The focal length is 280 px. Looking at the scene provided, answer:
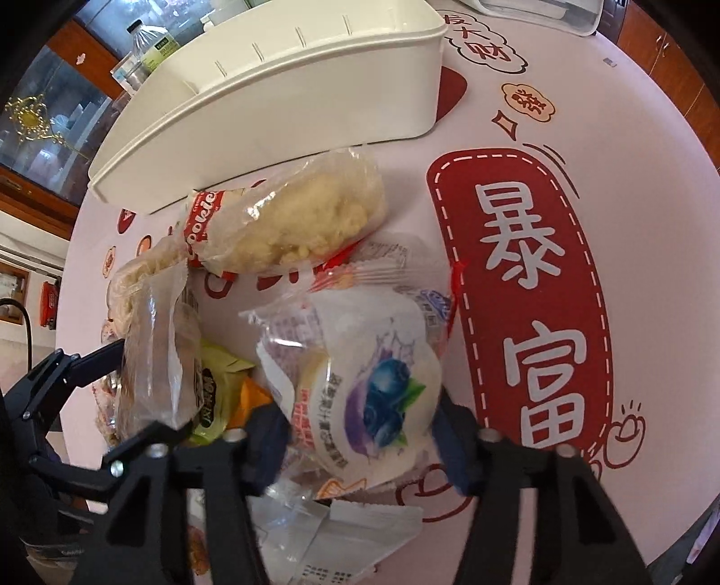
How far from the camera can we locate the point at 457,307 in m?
0.14

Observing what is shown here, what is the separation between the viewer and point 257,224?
12.4cm

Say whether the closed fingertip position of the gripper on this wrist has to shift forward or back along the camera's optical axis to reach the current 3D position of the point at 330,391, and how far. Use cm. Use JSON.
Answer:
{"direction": "back", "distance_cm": 5.3}

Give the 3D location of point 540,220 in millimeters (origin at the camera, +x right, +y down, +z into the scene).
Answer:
(109, -55, 135)

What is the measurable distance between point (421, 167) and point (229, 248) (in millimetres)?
126

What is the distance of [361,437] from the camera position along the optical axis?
0.269 ft

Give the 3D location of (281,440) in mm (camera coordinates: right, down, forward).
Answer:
(-28, 46, 86)

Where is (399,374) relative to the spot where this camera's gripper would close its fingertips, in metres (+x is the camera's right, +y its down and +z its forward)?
(0.011, -0.016, -0.044)

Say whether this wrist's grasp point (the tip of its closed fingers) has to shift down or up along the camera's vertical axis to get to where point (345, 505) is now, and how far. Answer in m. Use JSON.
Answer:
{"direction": "down", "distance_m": 0.045}

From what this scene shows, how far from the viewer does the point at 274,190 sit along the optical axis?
4.65 inches

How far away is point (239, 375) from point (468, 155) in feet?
0.65

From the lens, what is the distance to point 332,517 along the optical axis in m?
0.09

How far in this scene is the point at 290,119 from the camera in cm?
13.3

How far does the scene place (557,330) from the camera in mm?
124

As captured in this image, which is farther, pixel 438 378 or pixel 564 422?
pixel 564 422

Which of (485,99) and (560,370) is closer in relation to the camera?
(560,370)

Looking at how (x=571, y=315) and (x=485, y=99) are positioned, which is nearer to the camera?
(x=571, y=315)

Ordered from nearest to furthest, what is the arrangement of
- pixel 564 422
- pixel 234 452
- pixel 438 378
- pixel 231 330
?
1. pixel 234 452
2. pixel 438 378
3. pixel 564 422
4. pixel 231 330

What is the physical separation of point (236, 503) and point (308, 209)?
0.12 meters

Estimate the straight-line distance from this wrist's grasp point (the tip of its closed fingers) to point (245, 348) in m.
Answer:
0.08

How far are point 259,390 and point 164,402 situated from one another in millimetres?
50

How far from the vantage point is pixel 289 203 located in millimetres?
120

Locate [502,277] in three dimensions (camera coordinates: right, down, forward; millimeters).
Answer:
(77, -17, 136)

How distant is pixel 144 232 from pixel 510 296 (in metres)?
0.32

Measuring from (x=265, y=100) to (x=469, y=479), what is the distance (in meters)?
0.19

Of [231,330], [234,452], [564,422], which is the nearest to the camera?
[234,452]

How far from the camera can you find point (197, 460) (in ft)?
0.21
